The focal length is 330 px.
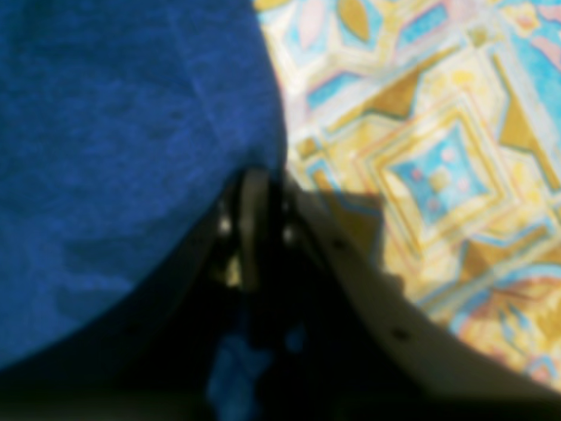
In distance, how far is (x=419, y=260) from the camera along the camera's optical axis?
0.417 feet

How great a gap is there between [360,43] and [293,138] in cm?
4.2

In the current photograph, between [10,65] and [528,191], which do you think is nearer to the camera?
[10,65]

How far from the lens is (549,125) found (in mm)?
130

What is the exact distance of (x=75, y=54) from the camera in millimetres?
98

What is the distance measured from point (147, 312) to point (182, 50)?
3.17 inches

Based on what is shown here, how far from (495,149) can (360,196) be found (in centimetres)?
5.5

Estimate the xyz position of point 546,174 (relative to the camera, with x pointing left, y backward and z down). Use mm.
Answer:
(-103, -131, -14)

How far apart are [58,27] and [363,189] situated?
0.11 meters

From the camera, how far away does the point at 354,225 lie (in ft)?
0.40

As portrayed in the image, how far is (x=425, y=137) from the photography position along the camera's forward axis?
0.12 m

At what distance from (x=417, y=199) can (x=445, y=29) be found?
63 millimetres

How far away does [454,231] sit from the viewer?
0.13 m

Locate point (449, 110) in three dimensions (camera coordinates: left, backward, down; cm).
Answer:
(-6.2, -12.5, -3.7)

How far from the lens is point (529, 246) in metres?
0.13

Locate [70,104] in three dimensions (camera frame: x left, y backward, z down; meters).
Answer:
(0.065, -0.098, -0.033)

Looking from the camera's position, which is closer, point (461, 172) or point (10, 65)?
point (10, 65)

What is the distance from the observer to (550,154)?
131 millimetres

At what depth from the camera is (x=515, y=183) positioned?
130mm

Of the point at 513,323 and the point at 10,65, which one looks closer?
the point at 10,65

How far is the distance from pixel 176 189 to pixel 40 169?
0.139 ft
